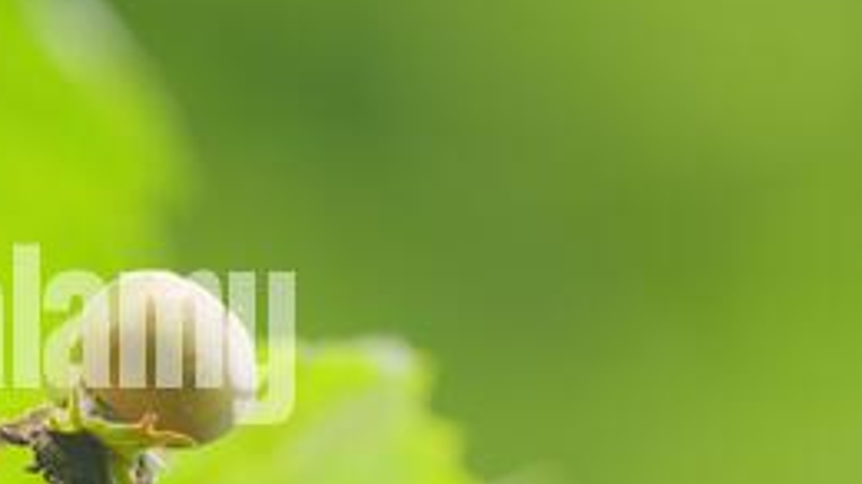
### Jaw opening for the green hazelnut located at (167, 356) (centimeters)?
1.5 cm

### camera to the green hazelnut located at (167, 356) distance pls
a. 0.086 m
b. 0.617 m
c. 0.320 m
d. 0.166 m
c.

